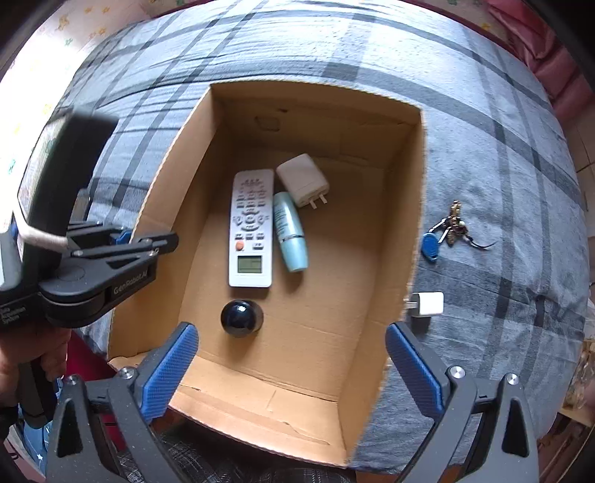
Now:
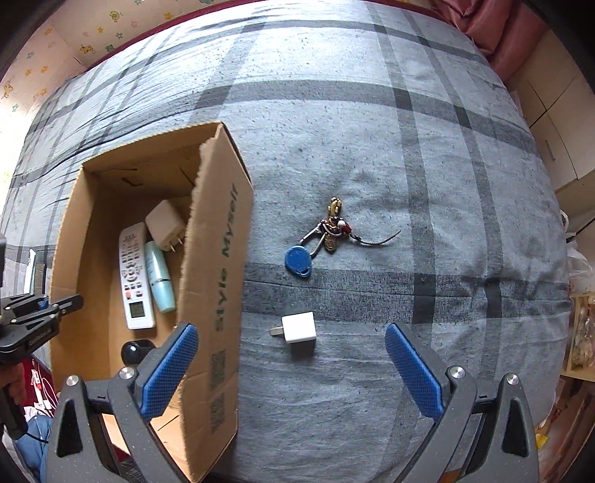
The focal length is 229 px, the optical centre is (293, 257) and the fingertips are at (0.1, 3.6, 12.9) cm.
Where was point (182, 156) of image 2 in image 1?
[352, 118]
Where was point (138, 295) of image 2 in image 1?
[256, 248]
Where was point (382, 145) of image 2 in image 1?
[487, 168]
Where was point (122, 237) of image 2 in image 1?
[239, 180]
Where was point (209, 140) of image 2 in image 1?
[421, 123]
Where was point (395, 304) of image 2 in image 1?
[486, 298]
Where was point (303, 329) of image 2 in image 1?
[434, 306]
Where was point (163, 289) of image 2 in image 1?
[297, 246]
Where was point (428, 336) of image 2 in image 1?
[500, 329]
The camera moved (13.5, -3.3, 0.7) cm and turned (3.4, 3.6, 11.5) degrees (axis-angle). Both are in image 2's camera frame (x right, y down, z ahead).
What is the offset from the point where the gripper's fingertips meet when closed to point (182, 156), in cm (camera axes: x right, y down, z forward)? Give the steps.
In image 1: (352, 118)
Lens distortion: too large to triangulate
Estimated depth ~ 19.2 cm
Right of the camera ~ -11.1 cm
Down from the camera ~ -10.0 cm
Offset = (right, down, depth) - fingertips = (-11.1, -10.0, 19.2) - (0.1, 3.6, 12.9) = (-11.2, -13.6, 6.3) cm
Between the fingers? no
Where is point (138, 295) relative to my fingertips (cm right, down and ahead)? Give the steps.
In image 1: (256, 248)
Lens distortion: too large to triangulate
Estimated depth ~ 22.8 cm
Right of the camera ~ -18.8 cm
Down from the camera ~ 4.6 cm
Offset = (right, down, depth) - fingertips = (-18.8, 4.6, 22.8) - (0.1, 3.6, 12.9) = (-18.9, 1.0, 9.9) cm
Between the fingers? no
